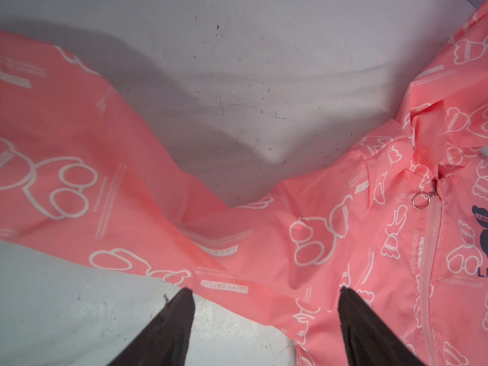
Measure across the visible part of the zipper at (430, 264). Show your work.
Real span: about 21.8 cm
Edges: (427, 350), (433, 180)
Span in pixels = sqrt((433 - 427)^2 + (350 - 180)^2) = 170 px
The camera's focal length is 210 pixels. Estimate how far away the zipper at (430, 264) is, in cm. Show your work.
Depth = focal length * real span / span in pixels = 210 * 21.8 / 170 = 26.9 cm
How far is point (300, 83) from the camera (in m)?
0.22
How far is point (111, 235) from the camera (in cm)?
12.6
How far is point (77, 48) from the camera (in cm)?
15.6
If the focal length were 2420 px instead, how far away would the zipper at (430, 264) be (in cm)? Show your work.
Depth = focal length * real span / span in pixels = 2420 * 21.8 / 170 = 310.3 cm
